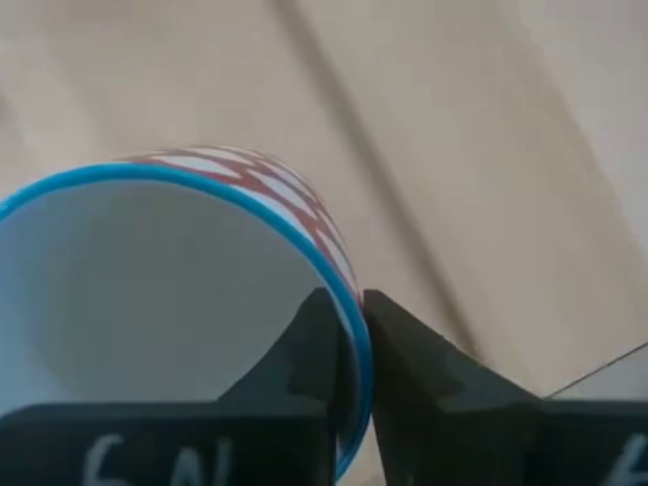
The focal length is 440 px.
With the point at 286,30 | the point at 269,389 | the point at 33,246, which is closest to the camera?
the point at 269,389

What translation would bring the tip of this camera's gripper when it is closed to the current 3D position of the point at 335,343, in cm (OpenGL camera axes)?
(-0.4, 0.1, 3.2)

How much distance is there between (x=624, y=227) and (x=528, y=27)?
14.9 centimetres

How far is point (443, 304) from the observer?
0.300 meters

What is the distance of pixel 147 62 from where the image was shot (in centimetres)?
28.9

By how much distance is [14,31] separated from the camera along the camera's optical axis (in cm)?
28.2

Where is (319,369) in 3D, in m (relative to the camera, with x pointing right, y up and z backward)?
(-0.001, -0.020, -0.068)

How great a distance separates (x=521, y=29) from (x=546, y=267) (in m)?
0.158

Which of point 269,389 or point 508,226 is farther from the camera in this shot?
point 508,226

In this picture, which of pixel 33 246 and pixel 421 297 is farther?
pixel 421 297

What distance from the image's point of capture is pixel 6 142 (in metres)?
0.285

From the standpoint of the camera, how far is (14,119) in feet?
0.933

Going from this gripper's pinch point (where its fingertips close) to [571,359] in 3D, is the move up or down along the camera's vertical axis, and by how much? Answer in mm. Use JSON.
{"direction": "down", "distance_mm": 63}

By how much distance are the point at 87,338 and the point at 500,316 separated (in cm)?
26.0

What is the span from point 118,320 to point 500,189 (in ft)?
0.850

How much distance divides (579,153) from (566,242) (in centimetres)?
6.0

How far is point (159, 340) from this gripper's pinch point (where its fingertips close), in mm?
54

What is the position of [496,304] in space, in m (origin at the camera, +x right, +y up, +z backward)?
(0.115, -0.041, -0.298)

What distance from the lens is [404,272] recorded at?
305mm

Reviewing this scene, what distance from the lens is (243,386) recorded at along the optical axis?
0.201 ft

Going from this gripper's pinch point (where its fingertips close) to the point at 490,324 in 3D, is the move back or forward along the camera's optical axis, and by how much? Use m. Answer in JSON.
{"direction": "forward", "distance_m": 0.190}

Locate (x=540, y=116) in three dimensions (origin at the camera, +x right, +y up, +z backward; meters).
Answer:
(0.144, 0.084, -0.296)

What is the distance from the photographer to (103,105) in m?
0.289

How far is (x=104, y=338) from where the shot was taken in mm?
119

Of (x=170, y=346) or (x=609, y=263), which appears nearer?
(x=170, y=346)

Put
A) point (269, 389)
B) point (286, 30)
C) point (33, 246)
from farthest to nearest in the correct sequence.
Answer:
1. point (286, 30)
2. point (33, 246)
3. point (269, 389)

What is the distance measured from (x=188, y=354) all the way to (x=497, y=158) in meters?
0.251
